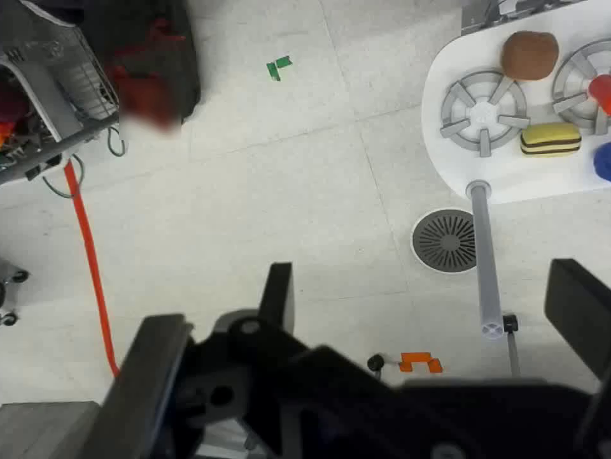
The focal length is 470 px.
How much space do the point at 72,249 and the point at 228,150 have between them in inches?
35.59

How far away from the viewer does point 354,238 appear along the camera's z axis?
1523 mm

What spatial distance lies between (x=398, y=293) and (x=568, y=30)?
3.488ft

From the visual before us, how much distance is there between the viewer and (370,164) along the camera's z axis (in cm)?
136.9

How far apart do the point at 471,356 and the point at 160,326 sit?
1.708 m

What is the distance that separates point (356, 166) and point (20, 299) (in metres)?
1.775

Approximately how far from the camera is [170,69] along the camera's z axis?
1.256 m

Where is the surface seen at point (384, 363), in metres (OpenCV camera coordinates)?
(0.303, 0.515, 1.775)

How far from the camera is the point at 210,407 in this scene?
0.115 m

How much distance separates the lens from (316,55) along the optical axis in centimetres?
125.3

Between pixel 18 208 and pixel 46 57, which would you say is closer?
pixel 46 57

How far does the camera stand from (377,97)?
49.63 inches

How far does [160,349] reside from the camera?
0.103m

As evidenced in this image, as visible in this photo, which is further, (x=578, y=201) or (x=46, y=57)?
(x=46, y=57)

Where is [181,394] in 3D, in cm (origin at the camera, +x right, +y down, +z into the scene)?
(-2.7, 3.7, 10.7)

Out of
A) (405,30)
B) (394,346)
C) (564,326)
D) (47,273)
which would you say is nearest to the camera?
(564,326)

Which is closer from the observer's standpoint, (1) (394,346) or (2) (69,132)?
(2) (69,132)

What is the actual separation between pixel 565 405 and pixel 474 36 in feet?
2.374

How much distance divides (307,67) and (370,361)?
1.101 meters

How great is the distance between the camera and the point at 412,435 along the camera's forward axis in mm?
70

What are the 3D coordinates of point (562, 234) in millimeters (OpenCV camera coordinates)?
(732, 15, 1284)

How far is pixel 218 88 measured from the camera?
1.395 m

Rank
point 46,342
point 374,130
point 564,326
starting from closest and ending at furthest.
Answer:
point 564,326 < point 374,130 < point 46,342
